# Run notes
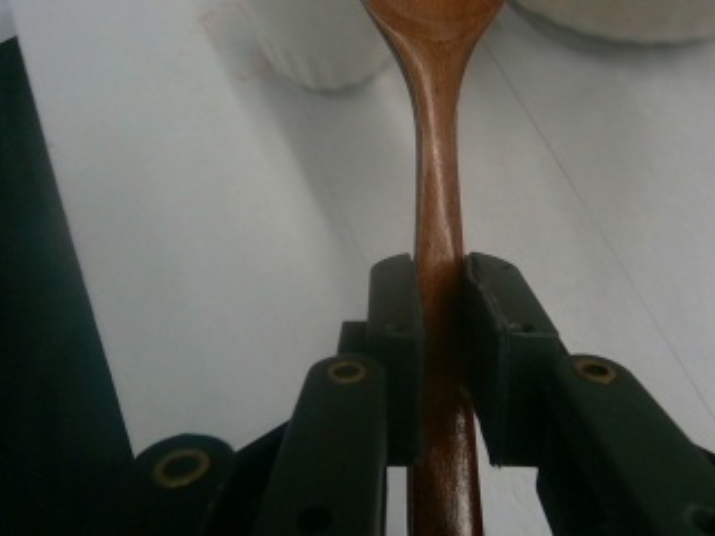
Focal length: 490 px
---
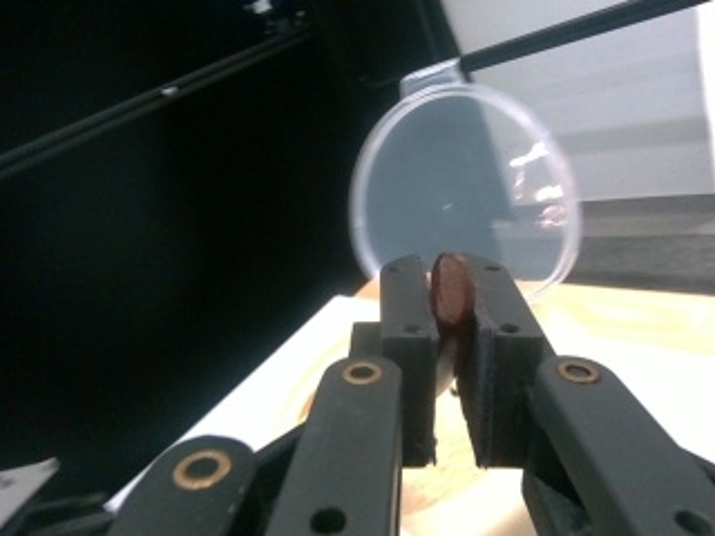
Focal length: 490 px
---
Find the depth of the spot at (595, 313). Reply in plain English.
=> Looking through the camera, the spot at (595, 313) is about 0.489 m away.
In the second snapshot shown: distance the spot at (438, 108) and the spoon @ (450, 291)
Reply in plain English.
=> The estimated distance from the spoon @ (450, 291) to the spot at (438, 108) is 0.213 m.
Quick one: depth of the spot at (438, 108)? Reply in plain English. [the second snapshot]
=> The z-distance from the camera to the spot at (438, 108) is 0.281 m.
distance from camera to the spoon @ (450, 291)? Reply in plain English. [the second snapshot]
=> Looking through the camera, the spoon @ (450, 291) is about 0.094 m away.
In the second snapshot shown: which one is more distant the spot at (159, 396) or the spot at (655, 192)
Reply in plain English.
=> Given the spot at (159, 396) and the spot at (655, 192), the farther one from the lens is the spot at (655, 192).
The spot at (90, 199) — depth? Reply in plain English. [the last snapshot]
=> Seen from the camera, the spot at (90, 199) lies at a depth of 1.083 m.
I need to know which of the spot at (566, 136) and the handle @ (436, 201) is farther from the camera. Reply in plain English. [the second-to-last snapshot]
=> Of the two, the spot at (566, 136) and the handle @ (436, 201), the farther is the spot at (566, 136).
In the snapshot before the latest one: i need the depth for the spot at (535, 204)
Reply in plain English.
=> From the lens, the spot at (535, 204) is about 0.196 m away.
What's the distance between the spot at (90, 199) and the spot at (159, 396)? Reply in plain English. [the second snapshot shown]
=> The vector from the spot at (90, 199) to the spot at (159, 396) has a length of 0.473 m.
